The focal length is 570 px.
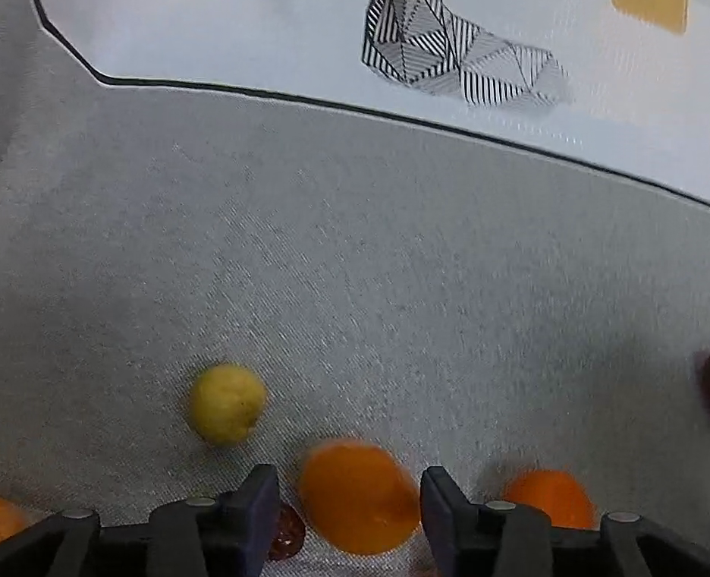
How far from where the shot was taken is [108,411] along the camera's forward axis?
0.19m

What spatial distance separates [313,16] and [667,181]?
8.87 inches

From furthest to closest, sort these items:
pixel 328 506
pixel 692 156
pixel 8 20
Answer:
pixel 692 156 > pixel 8 20 > pixel 328 506

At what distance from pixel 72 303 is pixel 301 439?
0.10m

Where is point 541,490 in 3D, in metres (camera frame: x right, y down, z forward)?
(0.064, 0.068, 0.177)

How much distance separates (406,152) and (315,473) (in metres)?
0.16

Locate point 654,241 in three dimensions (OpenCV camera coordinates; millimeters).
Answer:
(159, -28, 271)

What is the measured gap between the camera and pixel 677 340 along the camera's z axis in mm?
244

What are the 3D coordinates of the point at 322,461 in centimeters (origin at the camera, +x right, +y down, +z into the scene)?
(-1.0, 5.4, 17.1)

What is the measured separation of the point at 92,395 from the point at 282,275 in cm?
8.8

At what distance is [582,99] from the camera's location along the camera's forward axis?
307 mm

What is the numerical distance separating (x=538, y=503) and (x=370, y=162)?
16.7cm

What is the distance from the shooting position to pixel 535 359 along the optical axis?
0.23 m

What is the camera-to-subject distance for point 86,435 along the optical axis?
0.598ft

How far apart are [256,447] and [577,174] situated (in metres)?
0.21

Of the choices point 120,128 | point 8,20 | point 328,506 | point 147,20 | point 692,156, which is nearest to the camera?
point 328,506

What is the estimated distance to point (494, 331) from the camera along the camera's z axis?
23.0cm

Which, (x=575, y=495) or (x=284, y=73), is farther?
(x=284, y=73)

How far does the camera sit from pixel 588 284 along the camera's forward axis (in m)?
0.25

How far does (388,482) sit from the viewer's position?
0.17m

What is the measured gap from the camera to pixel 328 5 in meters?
0.30

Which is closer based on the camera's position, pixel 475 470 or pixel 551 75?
pixel 475 470
